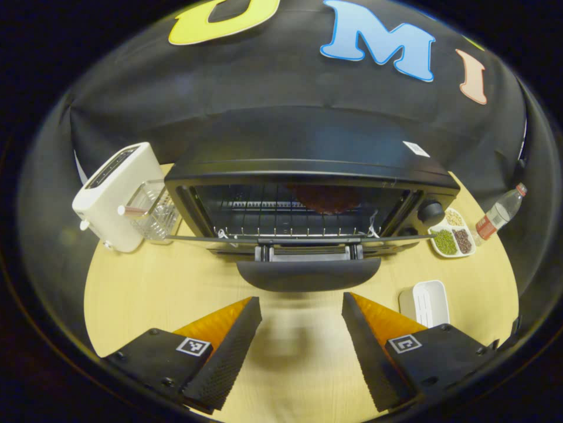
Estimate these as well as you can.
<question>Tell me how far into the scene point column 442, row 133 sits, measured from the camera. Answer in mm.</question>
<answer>435 mm from the camera.</answer>
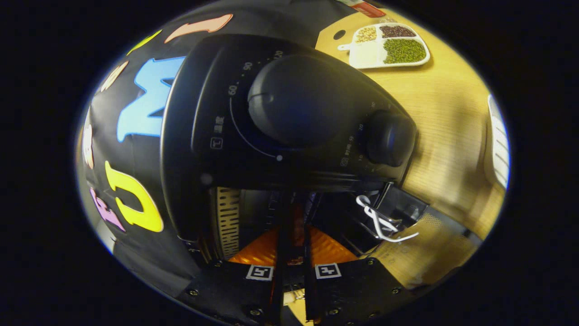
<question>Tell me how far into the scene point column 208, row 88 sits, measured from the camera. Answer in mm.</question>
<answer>41 mm from the camera.</answer>
